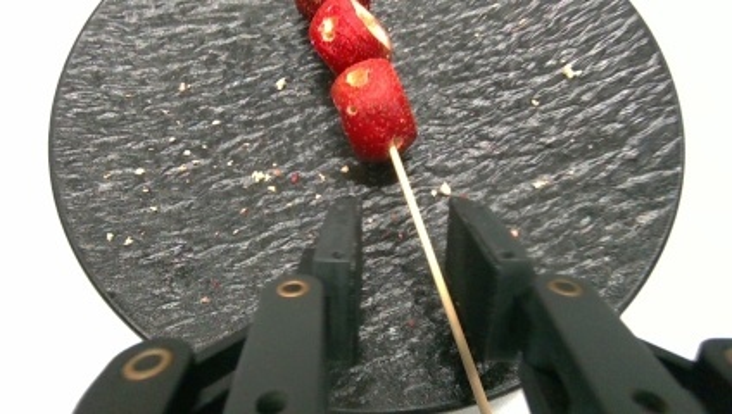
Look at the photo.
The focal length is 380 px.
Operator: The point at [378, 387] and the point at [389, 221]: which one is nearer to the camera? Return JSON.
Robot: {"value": "point at [378, 387]"}
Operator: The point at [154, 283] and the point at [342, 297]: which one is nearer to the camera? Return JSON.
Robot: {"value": "point at [342, 297]"}
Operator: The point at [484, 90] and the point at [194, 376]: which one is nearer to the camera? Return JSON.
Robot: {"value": "point at [194, 376]"}
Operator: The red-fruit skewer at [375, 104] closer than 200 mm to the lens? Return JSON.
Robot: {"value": true}
